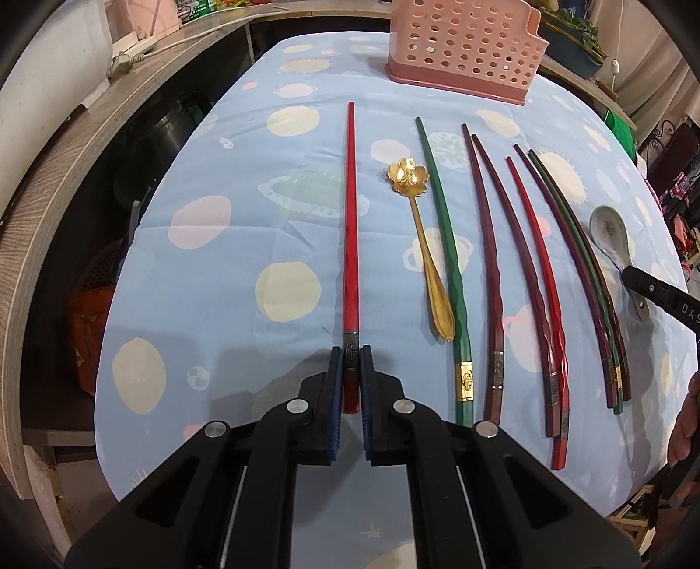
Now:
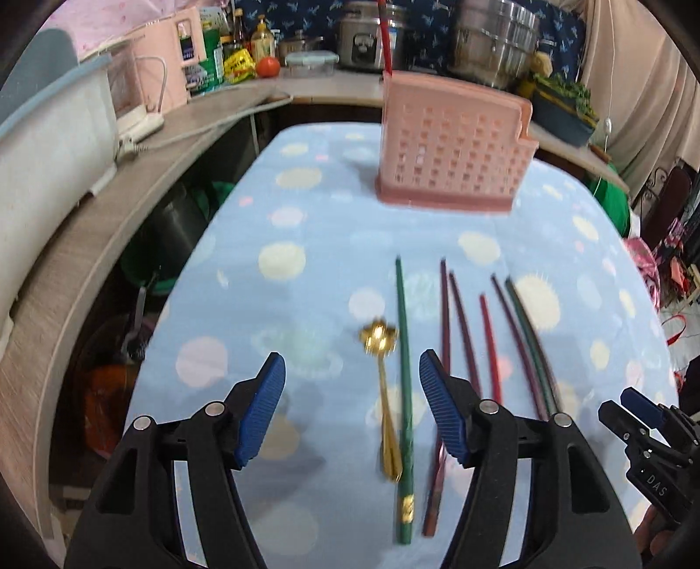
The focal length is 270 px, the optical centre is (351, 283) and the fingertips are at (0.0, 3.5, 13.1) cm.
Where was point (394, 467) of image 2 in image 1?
[444, 322]
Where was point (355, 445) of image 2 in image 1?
[393, 292]
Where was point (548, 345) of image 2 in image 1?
[580, 218]
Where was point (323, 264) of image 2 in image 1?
[339, 120]
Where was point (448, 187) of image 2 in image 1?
[461, 70]
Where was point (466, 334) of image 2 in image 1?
[499, 188]
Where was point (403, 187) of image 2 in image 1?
[415, 66]
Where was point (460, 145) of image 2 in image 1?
[472, 31]
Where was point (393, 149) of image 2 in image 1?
[404, 30]
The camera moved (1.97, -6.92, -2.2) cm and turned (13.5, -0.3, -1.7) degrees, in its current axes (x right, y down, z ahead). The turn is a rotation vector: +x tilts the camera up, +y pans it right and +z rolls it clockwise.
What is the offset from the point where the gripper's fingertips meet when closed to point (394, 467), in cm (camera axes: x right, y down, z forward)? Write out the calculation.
Match in image 1: (444, 322)
Lens distortion: too large to triangulate
Estimated depth ≈ 14.6 cm
Right of the camera ≈ 2.9 cm
Down from the camera ≈ 12.1 cm
From the fingertips = (right, down, depth) − fingertips = (2.9, 12.1, 14.6) − (0.0, 3.5, 13.1) = (2.9, 8.6, 1.5) cm
Would the fingertips close on that exact spot? no
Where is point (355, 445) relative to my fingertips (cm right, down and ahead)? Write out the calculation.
Match in image 1: (393, 292)
Lens distortion: too large to triangulate
Estimated depth ≈ 15.7 cm
Right of the camera ≈ 0.3 cm
Down from the camera ≈ 10.8 cm
From the fingertips = (right, down, depth) − fingertips = (0.3, 10.8, 15.7) − (0.0, 3.5, 13.1) = (0.3, 7.3, 2.6) cm
Would the fingertips close on that exact spot? no
